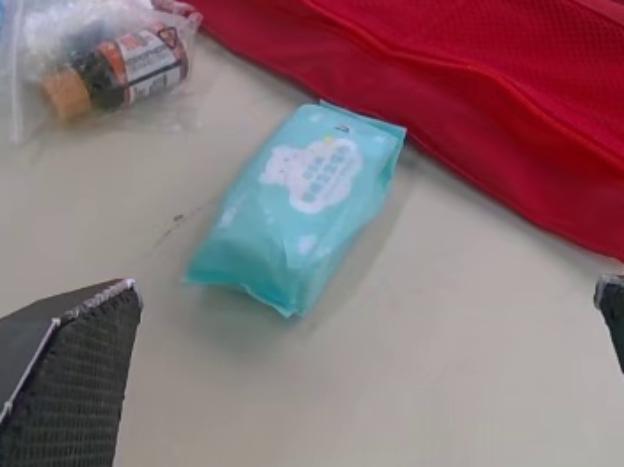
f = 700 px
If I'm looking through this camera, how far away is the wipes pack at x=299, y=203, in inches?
I'd say 10.0 inches.
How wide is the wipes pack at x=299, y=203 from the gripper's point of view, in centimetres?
About 5.1 centimetres across.
